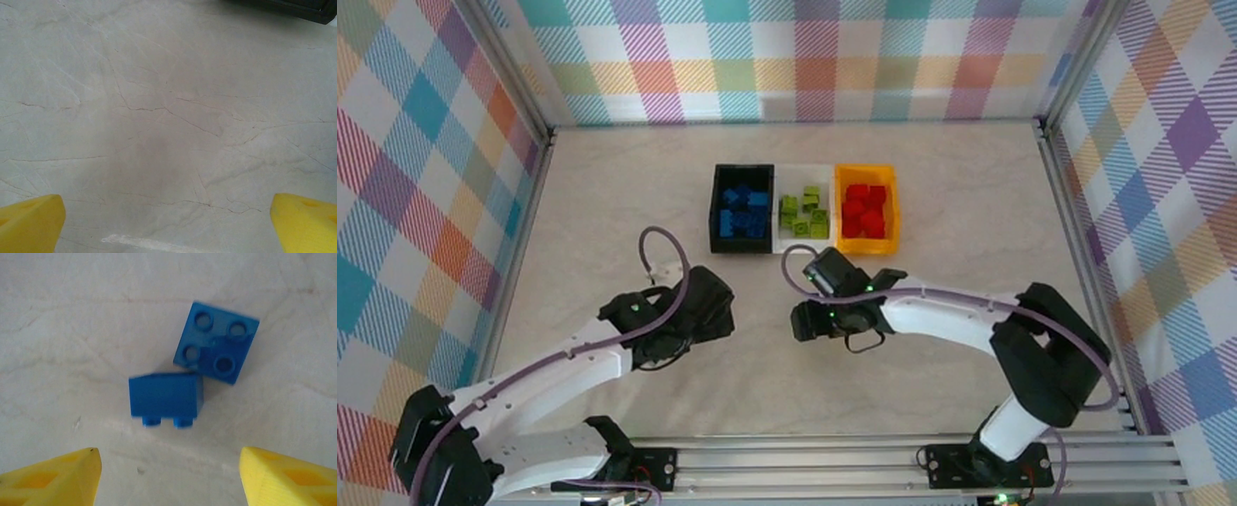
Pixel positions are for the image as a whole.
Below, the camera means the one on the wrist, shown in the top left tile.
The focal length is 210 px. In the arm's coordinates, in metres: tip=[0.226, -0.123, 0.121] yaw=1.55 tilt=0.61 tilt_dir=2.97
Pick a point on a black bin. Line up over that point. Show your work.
Black bin: at (295, 8)
Going straight down, the gripper lands at: (154, 180)
Error right in the picture ≈ 0.126 m
Error up in the picture ≈ 0.155 m
Picture right, in the arm's axes = (cos(yaw), sin(yaw)) = (cos(1.55), sin(1.55)) = (0.021, 1.000)
Picture up, in the arm's axes = (-sin(yaw), cos(yaw)) = (-1.000, 0.021)
Move = error right * picture right + error up * picture up = 0.126 * (0.021, 1.000) + 0.155 * (-1.000, 0.021) = (-0.152, 0.129) m
Target = tip + move = (0.226, -0.123) + (-0.152, 0.129) = (0.074, 0.006) m
Length of the move = sqrt((-0.152)^2 + 0.129^2) = 0.199 m
Lined up before moving (within 0.02 m)? 0.199 >= 0.02, so no
